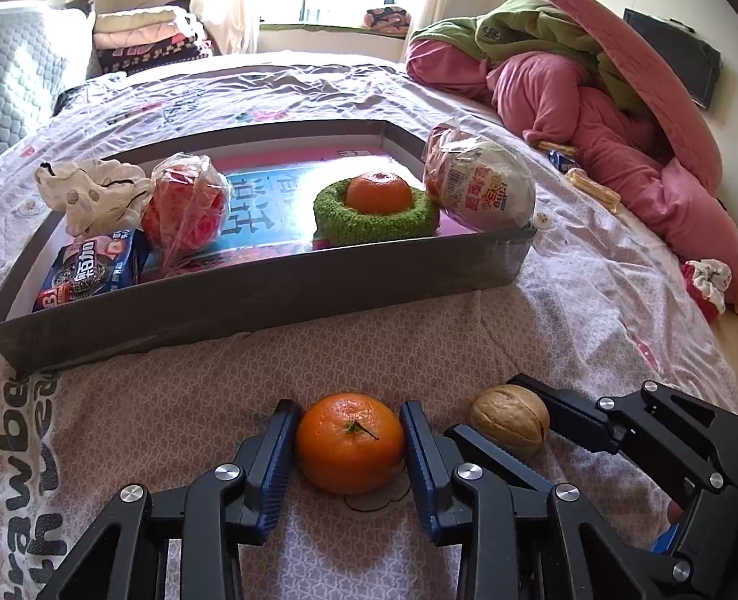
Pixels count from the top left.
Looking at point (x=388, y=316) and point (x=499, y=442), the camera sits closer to point (x=499, y=442).
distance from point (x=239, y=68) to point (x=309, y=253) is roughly 86.1 cm
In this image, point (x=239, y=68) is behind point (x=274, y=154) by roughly 37.6 cm.
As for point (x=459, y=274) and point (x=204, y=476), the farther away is point (x=459, y=274).
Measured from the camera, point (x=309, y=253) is 12.4 cm away.
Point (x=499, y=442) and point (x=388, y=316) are 7.7 cm apart.
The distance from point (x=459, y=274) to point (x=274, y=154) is 22.1 cm.
